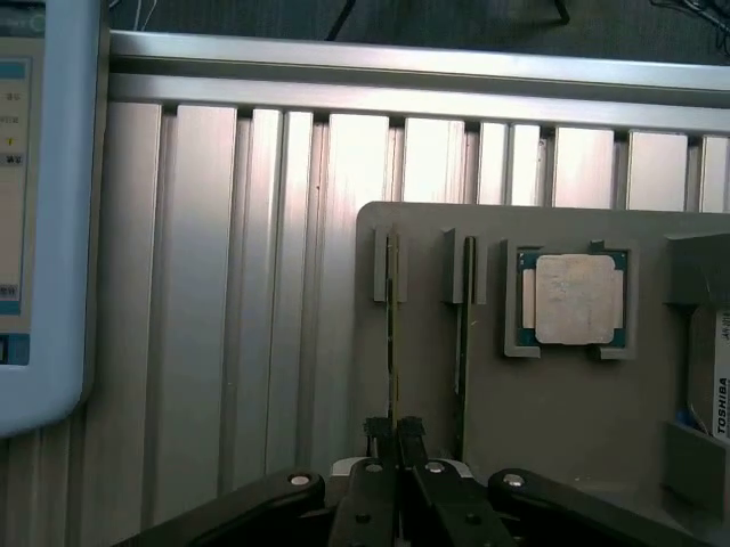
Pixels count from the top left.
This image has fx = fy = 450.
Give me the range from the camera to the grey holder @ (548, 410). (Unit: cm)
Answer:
22.7 centimetres
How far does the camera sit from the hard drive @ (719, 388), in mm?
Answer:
202 millimetres
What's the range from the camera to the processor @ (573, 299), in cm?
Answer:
21.4 centimetres
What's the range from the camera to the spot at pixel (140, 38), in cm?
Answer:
23.3 centimetres
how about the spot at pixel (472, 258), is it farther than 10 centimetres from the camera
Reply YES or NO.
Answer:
YES
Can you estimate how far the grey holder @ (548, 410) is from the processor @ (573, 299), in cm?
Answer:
5.9 centimetres
